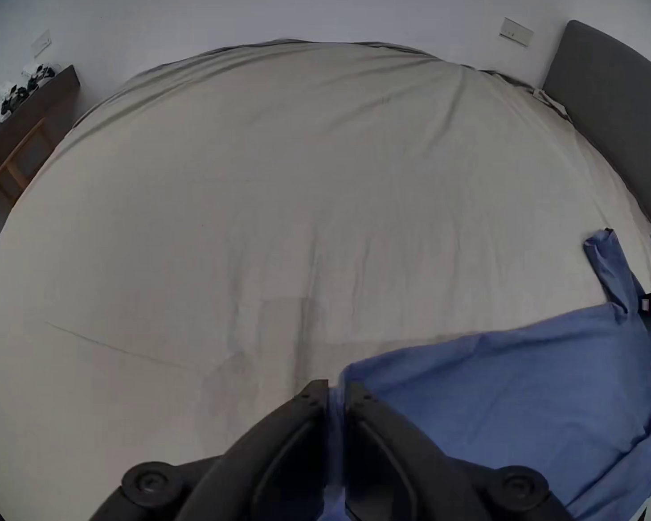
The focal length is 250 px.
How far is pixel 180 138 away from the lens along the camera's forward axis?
356 mm

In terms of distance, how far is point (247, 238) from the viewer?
0.803 ft

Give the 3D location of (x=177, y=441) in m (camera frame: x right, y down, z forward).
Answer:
(-0.120, 0.140, 0.143)

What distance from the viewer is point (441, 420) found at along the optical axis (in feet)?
0.481

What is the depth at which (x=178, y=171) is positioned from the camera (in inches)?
12.08

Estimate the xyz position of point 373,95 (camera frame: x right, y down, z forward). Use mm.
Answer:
(93, -338, 442)

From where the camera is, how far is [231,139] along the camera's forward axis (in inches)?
13.52

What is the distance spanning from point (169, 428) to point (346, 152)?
36.3cm

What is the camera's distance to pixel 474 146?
0.360 m

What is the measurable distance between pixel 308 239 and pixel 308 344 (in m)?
0.101

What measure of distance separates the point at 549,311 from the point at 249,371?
1.016ft

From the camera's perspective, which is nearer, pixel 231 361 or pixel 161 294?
pixel 231 361

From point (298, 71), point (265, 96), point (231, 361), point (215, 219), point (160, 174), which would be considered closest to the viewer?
point (231, 361)

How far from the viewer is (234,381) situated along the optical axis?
174mm

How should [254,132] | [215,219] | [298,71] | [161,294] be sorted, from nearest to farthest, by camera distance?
[161,294], [215,219], [254,132], [298,71]

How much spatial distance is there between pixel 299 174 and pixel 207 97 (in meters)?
0.374

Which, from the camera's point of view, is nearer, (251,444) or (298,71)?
(251,444)

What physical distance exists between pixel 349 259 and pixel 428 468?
0.637 feet

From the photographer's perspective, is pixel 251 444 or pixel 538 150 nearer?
pixel 251 444

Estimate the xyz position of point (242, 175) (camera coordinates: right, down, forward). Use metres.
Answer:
(-0.104, -0.106, 0.296)

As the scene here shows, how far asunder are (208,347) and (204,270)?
0.244 ft

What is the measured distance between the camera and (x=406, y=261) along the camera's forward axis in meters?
0.234

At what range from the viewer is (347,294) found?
0.705 ft
